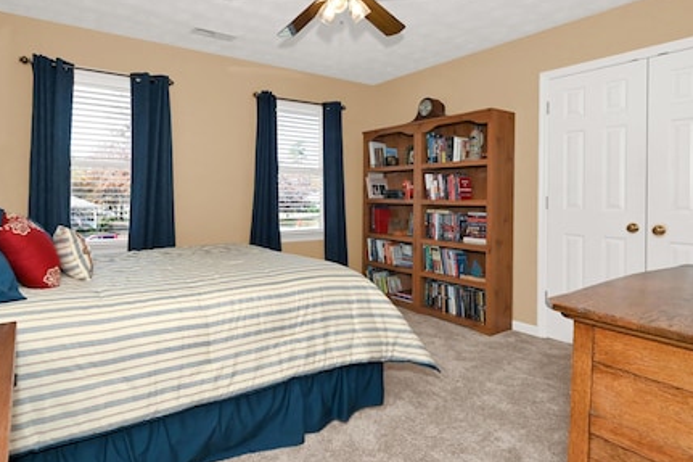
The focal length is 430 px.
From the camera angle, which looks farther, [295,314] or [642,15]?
[642,15]

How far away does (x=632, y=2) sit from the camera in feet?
10.2

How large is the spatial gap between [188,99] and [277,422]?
2891mm

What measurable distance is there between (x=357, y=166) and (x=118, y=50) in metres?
2.75

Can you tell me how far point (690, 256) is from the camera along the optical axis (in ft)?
10.0

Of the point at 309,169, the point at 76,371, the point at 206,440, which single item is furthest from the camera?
the point at 309,169

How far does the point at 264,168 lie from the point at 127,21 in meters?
1.69

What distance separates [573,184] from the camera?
356cm

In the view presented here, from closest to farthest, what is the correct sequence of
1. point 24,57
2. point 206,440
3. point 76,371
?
point 76,371, point 206,440, point 24,57

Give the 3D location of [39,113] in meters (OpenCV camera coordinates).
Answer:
(-2.30, -0.88, 2.91)

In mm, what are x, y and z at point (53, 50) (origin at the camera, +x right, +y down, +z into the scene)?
(-2285, -1406, 3023)

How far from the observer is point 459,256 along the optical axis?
409 cm

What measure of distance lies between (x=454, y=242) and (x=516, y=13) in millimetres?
1907

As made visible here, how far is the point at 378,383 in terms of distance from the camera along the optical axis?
242 centimetres

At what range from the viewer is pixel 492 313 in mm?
3789

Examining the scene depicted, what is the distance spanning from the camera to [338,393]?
2266 mm

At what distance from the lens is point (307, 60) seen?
160 inches

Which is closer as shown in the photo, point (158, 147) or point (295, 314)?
point (295, 314)

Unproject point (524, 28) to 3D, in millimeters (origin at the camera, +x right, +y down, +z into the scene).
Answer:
(1391, -1620, 3502)

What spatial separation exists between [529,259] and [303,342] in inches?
99.1

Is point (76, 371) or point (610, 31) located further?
point (610, 31)

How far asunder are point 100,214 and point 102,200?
12cm

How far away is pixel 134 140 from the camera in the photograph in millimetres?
3366
